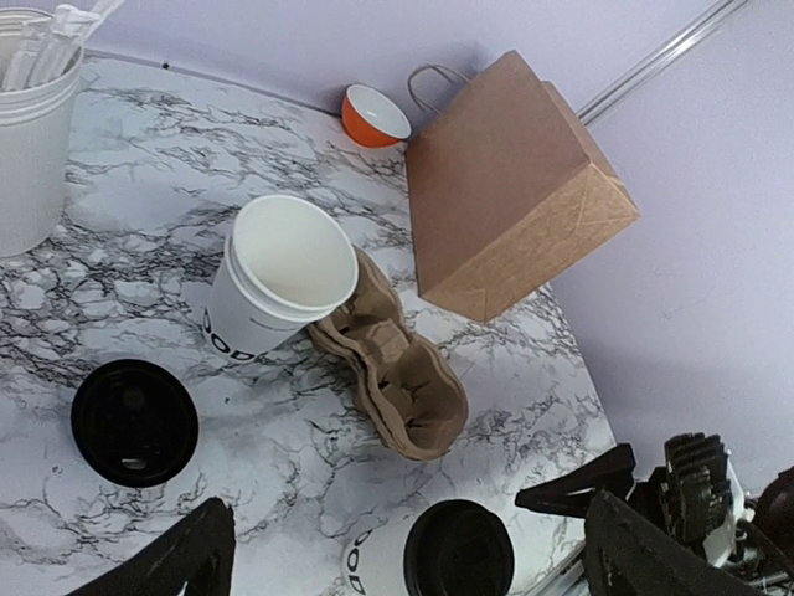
From fingertips to the lidless white cup at <288, 270>, what's the distance? A rough figure will do.

23 centimeters in a straight line.

How distant is the black lid at <133, 415> from the gripper fingertips? A rough figure will do.

Close to 25 centimeters.

